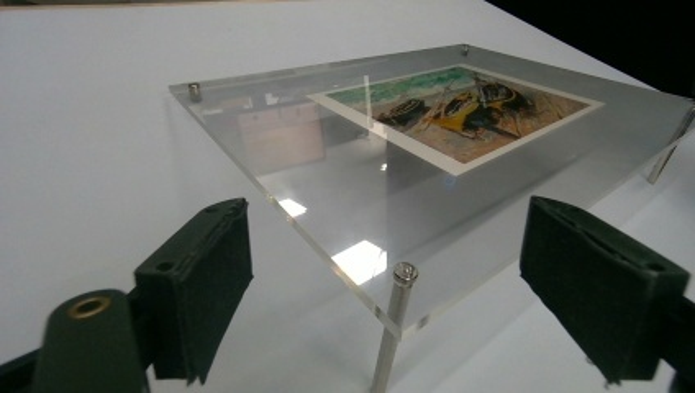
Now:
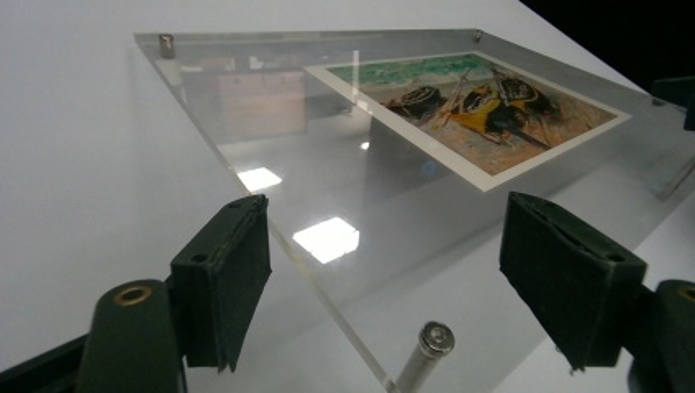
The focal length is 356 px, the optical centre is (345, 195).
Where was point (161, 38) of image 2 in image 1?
[190, 86]
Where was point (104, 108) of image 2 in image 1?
[149, 147]
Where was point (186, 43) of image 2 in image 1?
[210, 88]
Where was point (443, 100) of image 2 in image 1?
[427, 109]
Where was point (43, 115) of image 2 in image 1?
[104, 157]
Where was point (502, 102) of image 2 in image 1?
[480, 104]
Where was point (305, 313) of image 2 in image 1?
[322, 295]
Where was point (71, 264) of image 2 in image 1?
[135, 267]
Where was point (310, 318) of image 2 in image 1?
[326, 299]
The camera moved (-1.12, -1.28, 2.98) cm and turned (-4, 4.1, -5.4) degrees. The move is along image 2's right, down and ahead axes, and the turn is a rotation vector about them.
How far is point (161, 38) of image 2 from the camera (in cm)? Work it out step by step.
Match in image 1: (190, 86)
Lens distortion: small
Without the rotation = (190, 86) rotated by (4, -4.1, 5.4) degrees = (167, 38)
Parallax in x = 167 - 161 = 6 px, too small to triangulate
Estimated depth: about 20.9 cm
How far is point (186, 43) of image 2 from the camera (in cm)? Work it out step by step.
Match in image 1: (210, 88)
Lens distortion: small
Without the rotation = (210, 88) rotated by (4, -4.1, 5.4) degrees = (189, 42)
Parallax in x = 189 - 186 = 3 px, too small to triangulate
Estimated depth: about 22.4 cm
